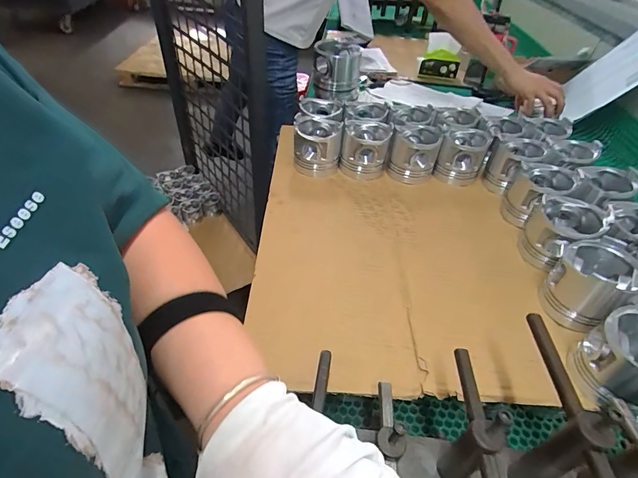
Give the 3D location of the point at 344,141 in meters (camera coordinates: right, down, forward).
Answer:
(0.045, -0.174, 0.649)

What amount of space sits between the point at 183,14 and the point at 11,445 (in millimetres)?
1466

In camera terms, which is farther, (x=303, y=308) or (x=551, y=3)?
(x=551, y=3)

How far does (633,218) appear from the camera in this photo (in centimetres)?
53.8

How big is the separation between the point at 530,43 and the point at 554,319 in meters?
1.65

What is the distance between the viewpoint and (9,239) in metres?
0.14

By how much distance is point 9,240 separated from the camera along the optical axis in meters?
0.14

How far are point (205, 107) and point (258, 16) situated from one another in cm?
68.3

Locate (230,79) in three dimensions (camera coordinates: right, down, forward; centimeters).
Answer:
(-28.1, -50.3, 115.1)

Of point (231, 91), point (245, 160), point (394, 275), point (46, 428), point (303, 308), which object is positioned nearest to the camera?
point (46, 428)

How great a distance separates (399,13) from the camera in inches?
76.55

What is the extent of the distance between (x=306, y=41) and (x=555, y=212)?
33.56 inches

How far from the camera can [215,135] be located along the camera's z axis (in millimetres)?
1445

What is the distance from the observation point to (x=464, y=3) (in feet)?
2.65

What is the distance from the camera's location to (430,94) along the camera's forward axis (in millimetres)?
1245

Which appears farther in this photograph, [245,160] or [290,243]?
[245,160]

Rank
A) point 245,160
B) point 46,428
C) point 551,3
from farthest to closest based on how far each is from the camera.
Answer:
point 551,3 > point 245,160 > point 46,428

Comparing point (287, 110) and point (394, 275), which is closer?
point (394, 275)

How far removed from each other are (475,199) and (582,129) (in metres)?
0.68

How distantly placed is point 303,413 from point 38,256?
17.8 cm

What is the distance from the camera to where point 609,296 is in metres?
0.42

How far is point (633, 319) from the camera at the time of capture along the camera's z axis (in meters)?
0.40

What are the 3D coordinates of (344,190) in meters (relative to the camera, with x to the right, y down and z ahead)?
(0.044, -0.085, 0.643)
